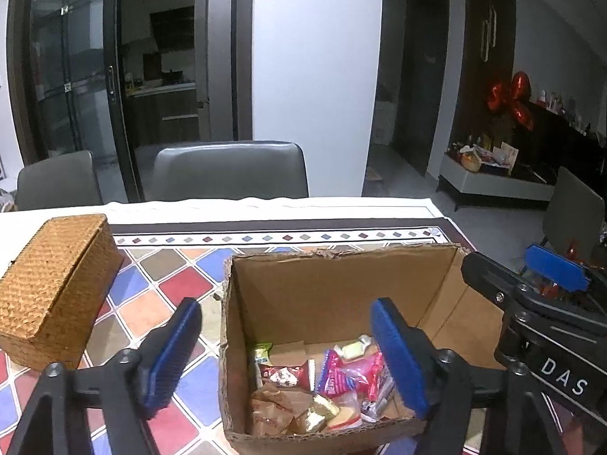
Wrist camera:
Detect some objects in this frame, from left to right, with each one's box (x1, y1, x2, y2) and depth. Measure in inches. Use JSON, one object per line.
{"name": "gray chair", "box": [148, 141, 308, 201], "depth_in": 24.2}
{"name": "brown plastic wrapper", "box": [251, 399, 294, 437], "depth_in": 7.4}
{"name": "brown plastic wrapper", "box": [252, 382, 294, 414], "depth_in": 7.9}
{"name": "green snack packet", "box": [254, 342, 272, 364], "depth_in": 10.9}
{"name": "red candy wrapper", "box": [259, 361, 312, 392], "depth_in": 9.7}
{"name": "red candy wrapper", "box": [317, 349, 385, 402], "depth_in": 9.4}
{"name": "red balloon", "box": [487, 82, 505, 113], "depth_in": 66.0}

